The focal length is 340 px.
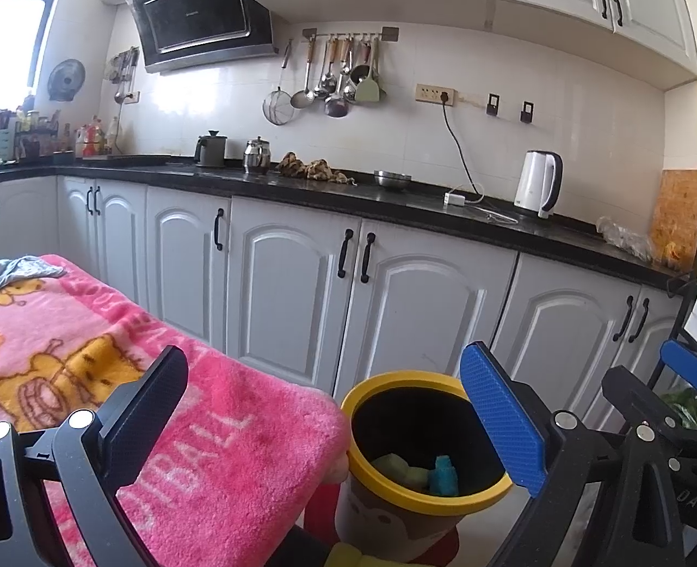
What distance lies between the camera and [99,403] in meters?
0.271

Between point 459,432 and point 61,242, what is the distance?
1.949 m

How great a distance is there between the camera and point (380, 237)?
0.808 metres

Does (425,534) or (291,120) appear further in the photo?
(291,120)

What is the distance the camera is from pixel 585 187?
1.057 metres

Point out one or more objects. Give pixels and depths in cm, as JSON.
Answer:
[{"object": "pink blanket", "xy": [48, 376], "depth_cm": 26.9}]

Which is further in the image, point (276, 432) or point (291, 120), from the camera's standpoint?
point (291, 120)

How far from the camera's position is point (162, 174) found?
3.087ft

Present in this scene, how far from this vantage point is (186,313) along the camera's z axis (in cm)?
110.1

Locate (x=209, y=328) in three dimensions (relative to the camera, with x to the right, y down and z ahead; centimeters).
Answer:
(-47.5, 16.2, 108.2)

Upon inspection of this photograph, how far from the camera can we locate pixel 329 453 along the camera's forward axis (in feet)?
0.995

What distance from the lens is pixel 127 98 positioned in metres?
1.560

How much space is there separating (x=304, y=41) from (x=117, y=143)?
135.5cm

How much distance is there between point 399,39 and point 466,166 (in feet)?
1.982

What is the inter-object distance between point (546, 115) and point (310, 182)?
3.184ft

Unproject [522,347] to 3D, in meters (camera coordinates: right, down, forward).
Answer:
(0.451, 0.171, 0.777)

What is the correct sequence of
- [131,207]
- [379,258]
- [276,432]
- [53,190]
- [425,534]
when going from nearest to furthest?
[276,432]
[425,534]
[379,258]
[131,207]
[53,190]

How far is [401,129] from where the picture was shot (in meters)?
1.221
